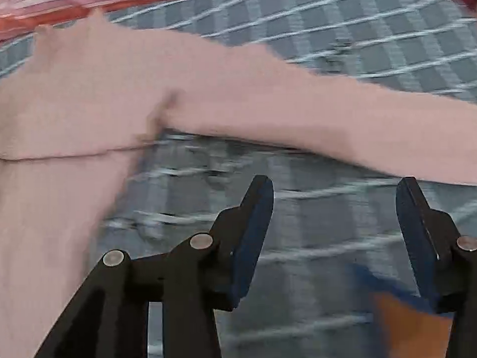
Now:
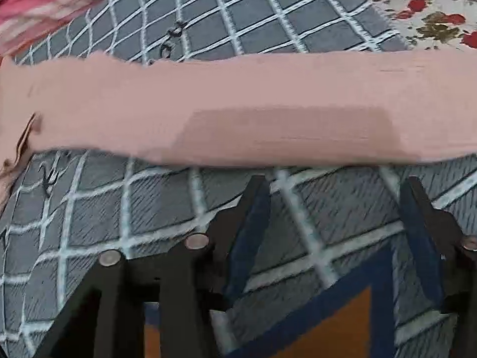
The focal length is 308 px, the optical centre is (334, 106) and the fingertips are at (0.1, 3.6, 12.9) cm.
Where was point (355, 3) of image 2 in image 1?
out of view
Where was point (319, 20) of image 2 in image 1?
[476, 75]
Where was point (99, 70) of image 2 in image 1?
[258, 64]
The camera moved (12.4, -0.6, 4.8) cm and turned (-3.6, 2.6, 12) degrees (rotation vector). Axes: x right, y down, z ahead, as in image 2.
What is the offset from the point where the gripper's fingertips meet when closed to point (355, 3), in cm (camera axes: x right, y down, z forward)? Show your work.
Same point in image 1: out of view, so can't triangulate
Estimated depth ≈ 23.3 cm
Right of the camera ≈ 1.6 cm
Down from the camera ≈ -8.2 cm
Offset = (right, down, depth) - fingertips = (1.6, -8.2, 23.3) - (0.1, 3.6, 12.9) = (1.5, -11.8, 10.4) cm
Between the fingers? no
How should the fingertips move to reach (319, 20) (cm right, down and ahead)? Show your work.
Same point in image 1: (476, 75)
Lens distortion: too large to triangulate
Estimated depth ≈ 23.2 cm
Right of the camera ≈ -1.2 cm
Down from the camera ≈ -6.7 cm
Offset = (right, down, depth) - fingertips = (-1.2, -6.7, 23.2) - (0.1, 3.6, 12.9) = (-1.3, -10.3, 10.3) cm
Between the fingers? no
